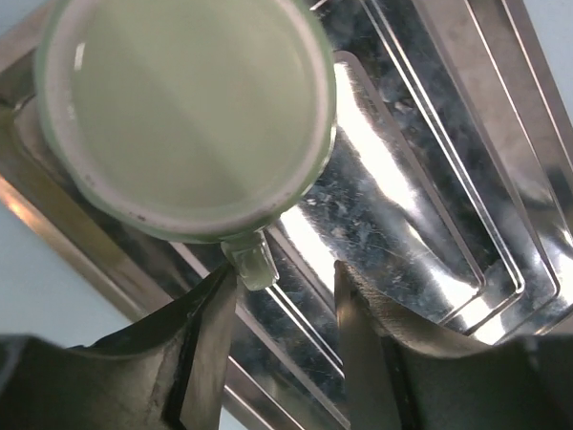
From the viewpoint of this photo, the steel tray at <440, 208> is 0.222 meters away.
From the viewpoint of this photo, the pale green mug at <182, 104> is 0.098 meters away.
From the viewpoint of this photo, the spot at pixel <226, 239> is 0.110 meters away.
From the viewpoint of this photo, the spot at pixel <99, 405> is 0.051 meters away.
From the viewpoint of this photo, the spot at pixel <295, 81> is 0.100 meters away.
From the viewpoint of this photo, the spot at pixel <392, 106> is 0.201 meters away.
